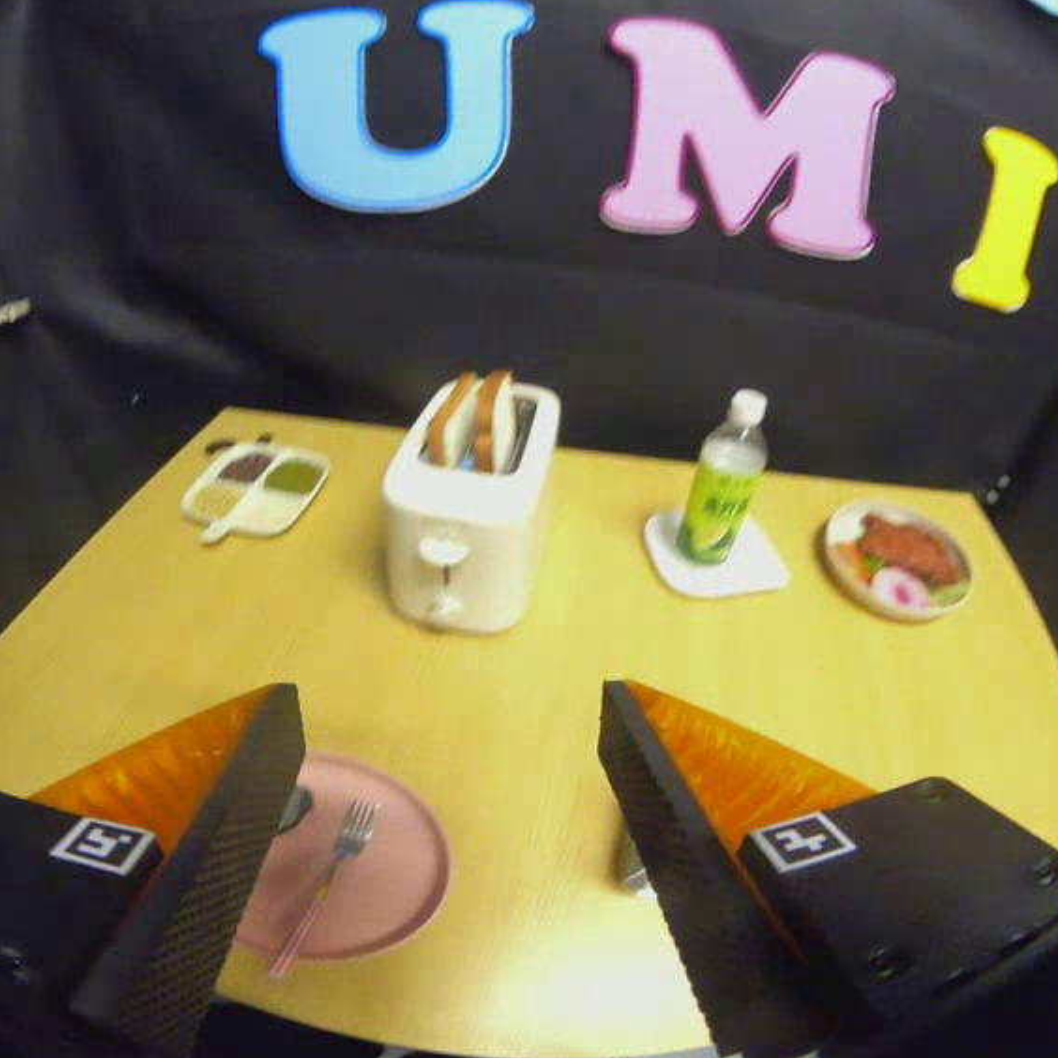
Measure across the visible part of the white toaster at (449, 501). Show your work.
True size ≈ 12.6 cm
Opposite edges: (384, 494), (544, 513)
Size in pixels = sqrt((544 - 384)^2 + (513 - 494)^2) = 161 px
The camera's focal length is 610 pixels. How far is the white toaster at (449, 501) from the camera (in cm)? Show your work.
Distance from the camera = focal length * true size / size in pixels = 610 * 12.6 / 161 = 47.7 cm
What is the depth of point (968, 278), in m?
0.581
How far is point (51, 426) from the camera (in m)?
0.898
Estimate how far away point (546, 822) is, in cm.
35.7
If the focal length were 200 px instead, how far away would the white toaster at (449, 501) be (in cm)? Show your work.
Distance from the camera = focal length * true size / size in pixels = 200 * 12.6 / 161 = 15.7 cm
